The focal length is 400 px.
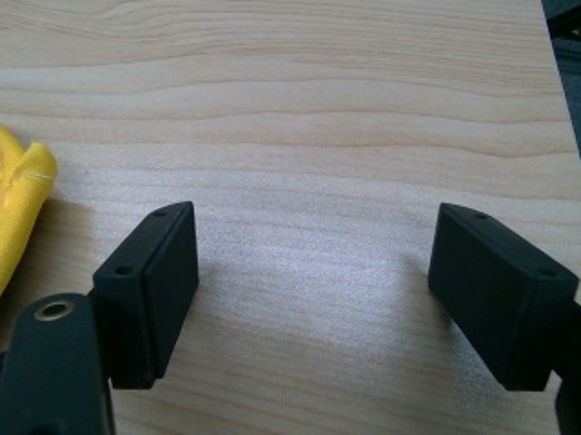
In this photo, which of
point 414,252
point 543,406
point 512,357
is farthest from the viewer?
point 414,252

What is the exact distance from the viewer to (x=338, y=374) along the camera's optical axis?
0.317ft

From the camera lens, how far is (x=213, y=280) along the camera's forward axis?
10.7 cm

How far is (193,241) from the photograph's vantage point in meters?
0.090

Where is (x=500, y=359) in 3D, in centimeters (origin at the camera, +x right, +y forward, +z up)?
(3.7, 7.0, -2.5)

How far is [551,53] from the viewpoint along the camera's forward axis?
0.499ft

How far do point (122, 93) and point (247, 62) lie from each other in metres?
0.047

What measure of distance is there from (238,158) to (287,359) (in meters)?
0.063

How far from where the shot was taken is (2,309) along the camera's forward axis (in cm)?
10.2

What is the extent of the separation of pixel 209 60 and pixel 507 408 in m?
0.143

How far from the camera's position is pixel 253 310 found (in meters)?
0.104

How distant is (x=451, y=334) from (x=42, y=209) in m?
0.121

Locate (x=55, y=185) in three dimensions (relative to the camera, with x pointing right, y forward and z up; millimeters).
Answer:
(-73, 120, 10)

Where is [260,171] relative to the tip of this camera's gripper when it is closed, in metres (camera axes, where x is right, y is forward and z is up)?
(-0.016, 0.011, 0.021)

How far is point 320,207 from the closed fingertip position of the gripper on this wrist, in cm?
1.1

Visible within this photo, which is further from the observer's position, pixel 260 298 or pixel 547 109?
pixel 547 109

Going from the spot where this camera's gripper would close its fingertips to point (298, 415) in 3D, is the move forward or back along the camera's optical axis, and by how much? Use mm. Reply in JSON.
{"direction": "back", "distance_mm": 20}

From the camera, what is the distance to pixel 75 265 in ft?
0.355

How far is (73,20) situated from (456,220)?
165mm

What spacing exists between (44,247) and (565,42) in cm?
118.4

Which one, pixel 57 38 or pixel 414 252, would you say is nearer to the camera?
pixel 414 252

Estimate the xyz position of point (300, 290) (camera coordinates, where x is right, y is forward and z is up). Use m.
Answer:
(0.003, 0.106, -0.020)

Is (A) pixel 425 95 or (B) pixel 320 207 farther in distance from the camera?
(A) pixel 425 95

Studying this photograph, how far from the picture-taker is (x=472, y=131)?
13.3cm

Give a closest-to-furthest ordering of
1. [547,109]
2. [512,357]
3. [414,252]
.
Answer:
[512,357]
[414,252]
[547,109]

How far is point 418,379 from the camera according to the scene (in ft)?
0.316

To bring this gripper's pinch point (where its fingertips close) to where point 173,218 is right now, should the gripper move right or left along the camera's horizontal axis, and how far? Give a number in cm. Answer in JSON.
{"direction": "left", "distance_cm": 3.1}
